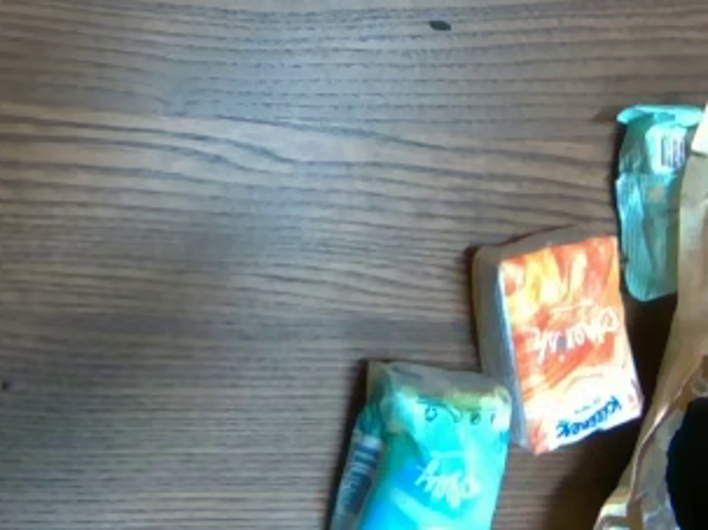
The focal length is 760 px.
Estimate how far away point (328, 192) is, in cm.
28.4
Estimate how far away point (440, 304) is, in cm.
29.5
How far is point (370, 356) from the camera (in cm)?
28.9
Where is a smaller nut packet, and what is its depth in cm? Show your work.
Position in the image: (547, 300)
Opposite edges: (479, 352), (625, 329)
Size in the image = √((625 − 479)² + (352 − 329)²) = 148 px
Real size ≈ 5.5 cm
Distance = focal length × real size / size in the image = 760 × 5.5 / 148 = 28.2 cm
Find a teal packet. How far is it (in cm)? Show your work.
Position in the image: (428, 449)
Opposite edges: (346, 461), (497, 494)
Size in the image = √((497 − 346)² + (494 − 461)²) = 155 px
Real size ≈ 5.4 cm
Distance = focal length × real size / size in the image = 760 × 5.4 / 155 = 26.5 cm
